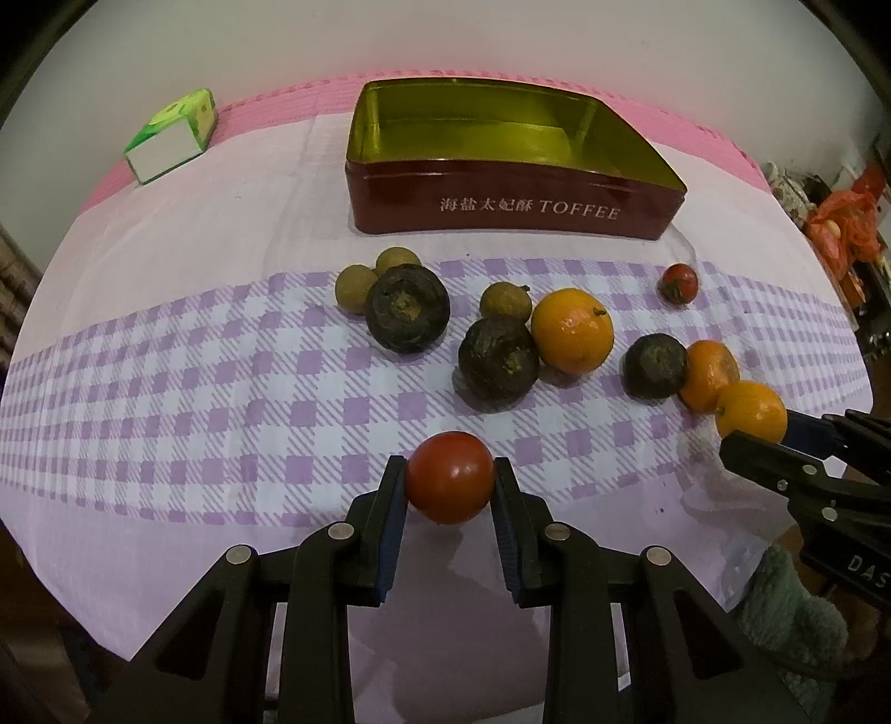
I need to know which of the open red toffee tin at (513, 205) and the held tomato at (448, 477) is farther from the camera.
I think the open red toffee tin.
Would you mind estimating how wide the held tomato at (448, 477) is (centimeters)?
Close to 2.8 cm.
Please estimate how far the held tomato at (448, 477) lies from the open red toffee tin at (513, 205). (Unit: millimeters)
The distance is about 163 mm.
